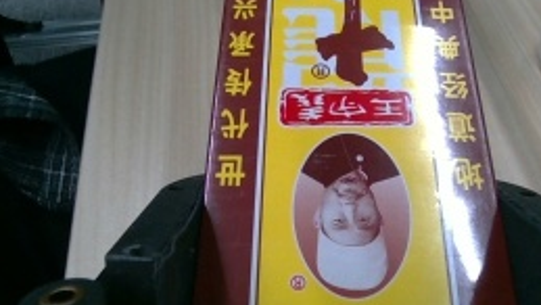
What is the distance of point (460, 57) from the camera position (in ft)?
0.311

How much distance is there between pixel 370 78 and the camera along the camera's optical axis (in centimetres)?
9.3

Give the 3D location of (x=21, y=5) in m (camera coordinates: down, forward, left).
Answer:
(-0.360, 1.167, 0.607)

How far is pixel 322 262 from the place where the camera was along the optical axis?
2.92 inches

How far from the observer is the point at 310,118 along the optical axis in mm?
88

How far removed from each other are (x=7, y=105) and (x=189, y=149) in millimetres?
129

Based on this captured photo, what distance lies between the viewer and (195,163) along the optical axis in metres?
0.190

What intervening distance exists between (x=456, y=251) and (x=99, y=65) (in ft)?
0.643

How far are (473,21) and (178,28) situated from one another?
5.95 inches

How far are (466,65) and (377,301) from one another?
54 millimetres

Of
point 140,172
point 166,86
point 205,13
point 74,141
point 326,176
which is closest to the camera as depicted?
point 326,176

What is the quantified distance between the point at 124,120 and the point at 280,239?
0.147 meters

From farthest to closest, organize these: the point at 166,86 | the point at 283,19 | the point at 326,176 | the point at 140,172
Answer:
the point at 166,86
the point at 140,172
the point at 283,19
the point at 326,176

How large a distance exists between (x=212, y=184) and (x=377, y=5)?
0.056 metres

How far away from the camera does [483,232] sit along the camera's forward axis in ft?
0.250

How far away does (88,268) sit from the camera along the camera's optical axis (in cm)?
16.7

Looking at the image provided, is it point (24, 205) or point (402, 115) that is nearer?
point (402, 115)

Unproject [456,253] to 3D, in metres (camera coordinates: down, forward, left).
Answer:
(0.017, 0.075, -0.032)

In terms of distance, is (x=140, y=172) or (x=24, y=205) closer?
(x=140, y=172)

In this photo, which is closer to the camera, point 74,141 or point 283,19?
point 283,19

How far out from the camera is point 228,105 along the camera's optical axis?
9.1 centimetres

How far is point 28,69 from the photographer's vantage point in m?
0.307

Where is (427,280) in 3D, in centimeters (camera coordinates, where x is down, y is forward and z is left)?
(2.1, 7.3, -2.6)
